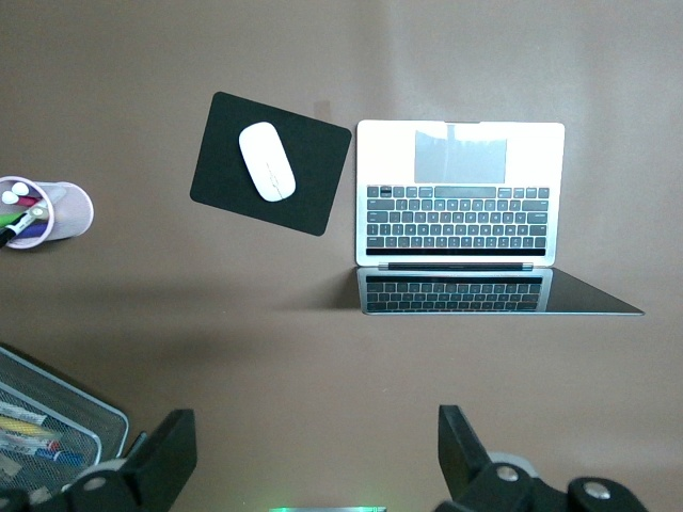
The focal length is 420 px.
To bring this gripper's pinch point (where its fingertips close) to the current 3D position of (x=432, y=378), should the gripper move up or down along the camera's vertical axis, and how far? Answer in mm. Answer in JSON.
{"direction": "down", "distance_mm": 124}

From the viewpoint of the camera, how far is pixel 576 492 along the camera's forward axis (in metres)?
0.096

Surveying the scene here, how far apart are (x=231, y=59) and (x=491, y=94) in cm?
37.6

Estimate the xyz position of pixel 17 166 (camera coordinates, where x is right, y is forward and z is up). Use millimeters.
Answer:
(-478, 598, 137)

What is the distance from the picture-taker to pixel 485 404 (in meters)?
0.660

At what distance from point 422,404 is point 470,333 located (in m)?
0.138

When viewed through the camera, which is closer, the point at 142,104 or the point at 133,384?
the point at 142,104

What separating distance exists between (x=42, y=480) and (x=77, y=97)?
0.569m

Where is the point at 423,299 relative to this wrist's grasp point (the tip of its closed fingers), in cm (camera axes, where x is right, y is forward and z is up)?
(9.7, 29.5, 1.9)

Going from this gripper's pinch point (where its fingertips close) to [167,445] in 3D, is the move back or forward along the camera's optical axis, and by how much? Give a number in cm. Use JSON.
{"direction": "back", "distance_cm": 3.8}

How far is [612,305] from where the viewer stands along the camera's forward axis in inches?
17.73

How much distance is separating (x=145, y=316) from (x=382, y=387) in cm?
38.4

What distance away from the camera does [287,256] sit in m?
0.623

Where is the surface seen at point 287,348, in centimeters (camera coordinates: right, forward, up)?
(-8.9, 64.3, -13.6)

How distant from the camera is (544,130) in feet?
1.963

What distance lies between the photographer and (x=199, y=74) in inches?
23.02

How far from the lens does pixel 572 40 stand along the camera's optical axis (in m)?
0.587

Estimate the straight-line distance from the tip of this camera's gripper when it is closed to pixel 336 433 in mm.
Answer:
544

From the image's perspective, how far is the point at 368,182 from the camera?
604 millimetres

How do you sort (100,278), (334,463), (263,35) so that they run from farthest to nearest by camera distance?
(334,463) > (100,278) > (263,35)

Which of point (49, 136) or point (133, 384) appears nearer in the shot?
point (49, 136)

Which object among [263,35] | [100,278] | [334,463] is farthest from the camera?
[334,463]

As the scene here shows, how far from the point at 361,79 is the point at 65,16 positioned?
420 mm

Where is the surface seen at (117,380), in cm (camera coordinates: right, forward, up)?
(-35.7, 64.6, -18.9)

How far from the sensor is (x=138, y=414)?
654 millimetres

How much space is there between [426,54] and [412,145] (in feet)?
0.424

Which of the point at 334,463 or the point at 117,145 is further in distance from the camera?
the point at 334,463
